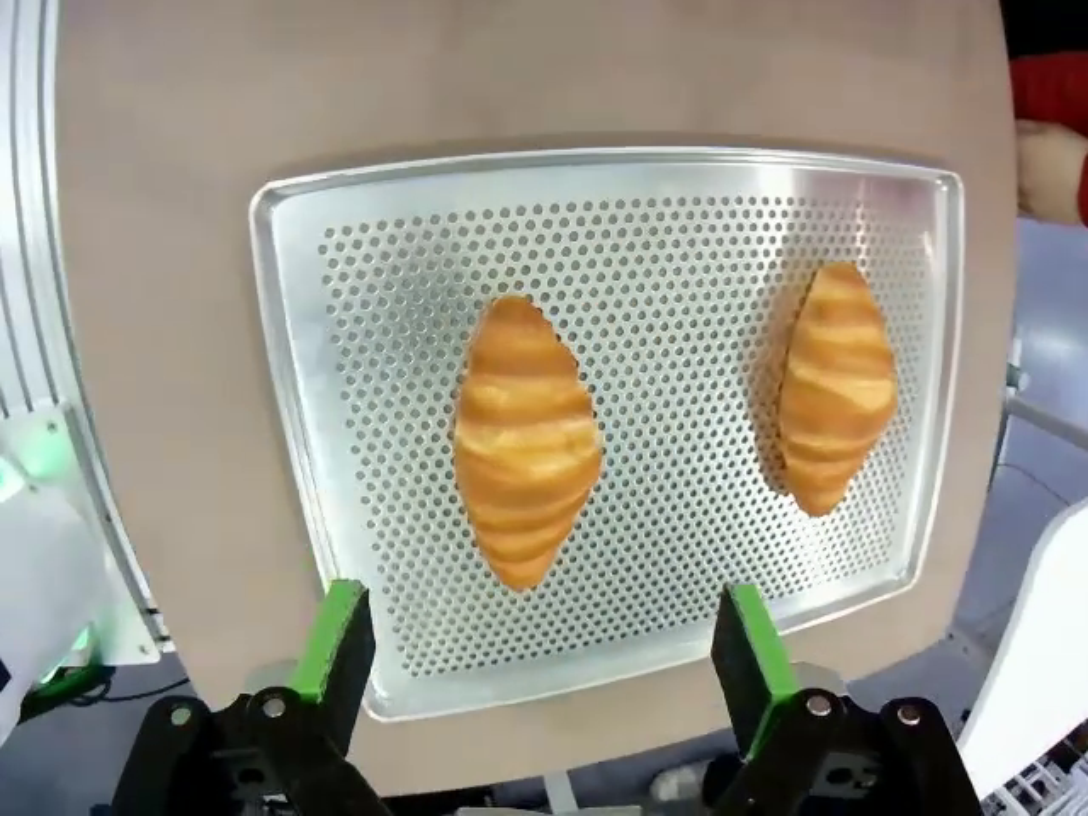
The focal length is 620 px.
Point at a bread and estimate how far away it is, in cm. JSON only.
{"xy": [527, 446], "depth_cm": 26.4}
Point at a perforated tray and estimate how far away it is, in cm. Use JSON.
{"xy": [670, 259], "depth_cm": 29.8}
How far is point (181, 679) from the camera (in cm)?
123.7
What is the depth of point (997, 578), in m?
1.81
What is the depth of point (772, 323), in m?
0.32
